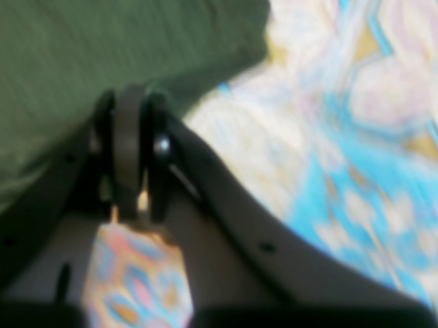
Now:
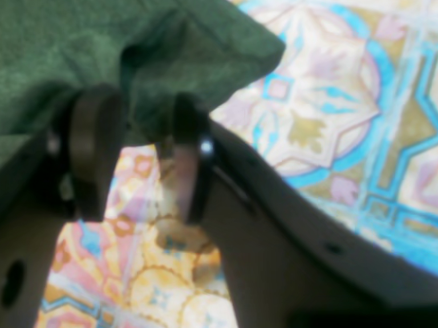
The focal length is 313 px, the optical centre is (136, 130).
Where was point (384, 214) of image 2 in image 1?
[335, 120]
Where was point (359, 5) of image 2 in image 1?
out of view
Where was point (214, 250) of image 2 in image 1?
hidden
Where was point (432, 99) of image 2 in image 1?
[379, 20]
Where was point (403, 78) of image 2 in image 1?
[356, 2]
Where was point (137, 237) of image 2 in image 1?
hidden
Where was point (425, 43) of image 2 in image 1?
out of view
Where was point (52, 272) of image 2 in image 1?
hidden
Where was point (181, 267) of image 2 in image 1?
hidden
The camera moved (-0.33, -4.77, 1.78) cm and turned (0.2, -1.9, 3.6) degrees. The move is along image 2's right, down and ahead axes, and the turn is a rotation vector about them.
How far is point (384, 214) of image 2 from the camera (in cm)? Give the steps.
Same point in image 1: (335, 120)
Lens distortion: small
Without the rotation = (335, 120) rotated by (-0.2, 1.9, -3.6) degrees = (349, 108)
Parallax in y = 108 - 214 = -106 px
Pixels from centre = 108 - 130 = -22 px
Depth = (focal length * move down - pixels from centre * move ahead) / parallax = (313 * (-4.77) - (-22) * 1.78) / (-106) = (-1493.01 - (-39.16)) / (-106) = -1453.85 / (-106) = 13.7 cm
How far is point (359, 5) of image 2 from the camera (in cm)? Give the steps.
Same point in image 1: out of view, so can't triangulate
Depth ≈ 13.8 cm
